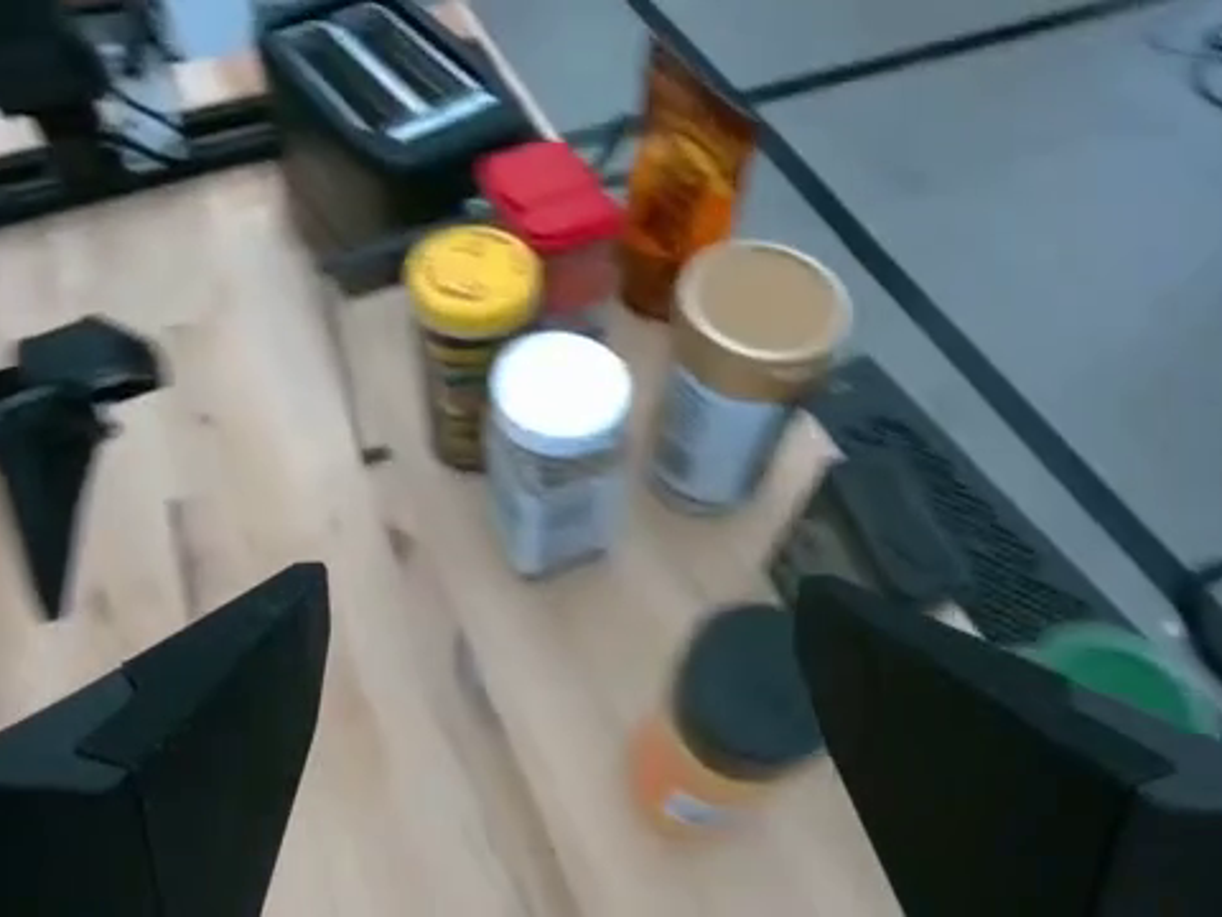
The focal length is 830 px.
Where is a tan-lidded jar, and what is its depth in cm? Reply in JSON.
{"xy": [759, 309], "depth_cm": 29.1}
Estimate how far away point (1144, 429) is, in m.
1.459
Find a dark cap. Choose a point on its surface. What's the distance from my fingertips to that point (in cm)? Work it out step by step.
Where the fingertips would meet: at (570, 604), depth ≈ 10.9 cm
Dark cap: at (744, 709), depth ≈ 21.4 cm
Forward = object depth - fingertip depth = 21.4 - 10.9 = 10.5 cm
Right of the fingertips ≈ 5.6 cm
Down from the fingertips ≈ 4.5 cm
Straight-line distance = √(forward² + right² + down²) = √(10.5² + 5.6² + 4.5²) = 12.7 cm
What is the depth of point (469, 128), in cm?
51.1
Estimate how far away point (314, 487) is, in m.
0.554
